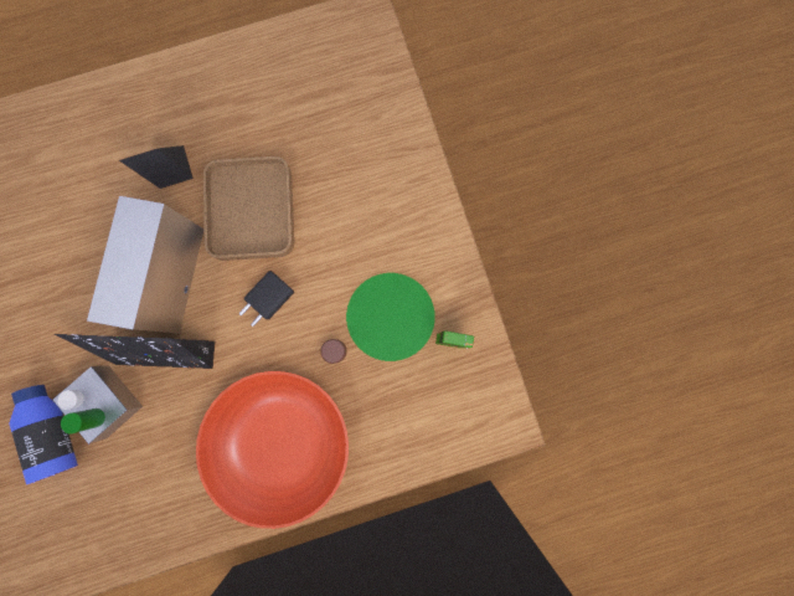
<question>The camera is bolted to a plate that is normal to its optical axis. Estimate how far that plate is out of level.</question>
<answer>6 deg</answer>
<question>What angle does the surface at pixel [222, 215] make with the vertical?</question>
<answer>90 deg</answer>
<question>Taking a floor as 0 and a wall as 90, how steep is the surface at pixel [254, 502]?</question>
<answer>38 deg</answer>
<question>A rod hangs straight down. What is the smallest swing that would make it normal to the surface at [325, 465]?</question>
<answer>33 deg</answer>
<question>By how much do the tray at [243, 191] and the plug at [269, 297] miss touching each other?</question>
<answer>1.7 centimetres</answer>
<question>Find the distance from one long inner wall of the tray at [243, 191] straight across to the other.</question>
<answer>9.5 centimetres</answer>
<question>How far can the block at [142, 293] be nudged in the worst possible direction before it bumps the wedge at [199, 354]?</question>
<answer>0.7 centimetres</answer>
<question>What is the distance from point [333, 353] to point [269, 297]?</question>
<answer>9.9 centimetres</answer>
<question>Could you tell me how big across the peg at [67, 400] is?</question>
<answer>2.0 centimetres</answer>
